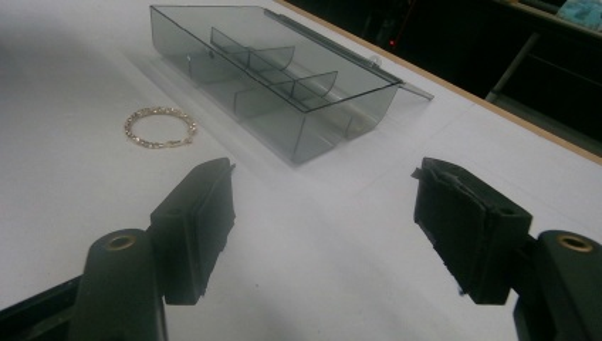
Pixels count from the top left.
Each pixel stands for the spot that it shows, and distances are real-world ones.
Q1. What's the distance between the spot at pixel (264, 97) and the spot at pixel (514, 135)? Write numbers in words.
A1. Thirty centimetres

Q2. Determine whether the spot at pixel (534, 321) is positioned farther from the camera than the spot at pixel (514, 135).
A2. No

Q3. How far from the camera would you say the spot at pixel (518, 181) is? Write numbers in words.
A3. Twenty-seven centimetres

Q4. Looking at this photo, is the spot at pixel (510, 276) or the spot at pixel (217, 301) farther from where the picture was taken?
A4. The spot at pixel (217, 301)

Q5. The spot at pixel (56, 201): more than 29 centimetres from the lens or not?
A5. No

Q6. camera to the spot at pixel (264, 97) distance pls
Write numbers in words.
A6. Twenty centimetres

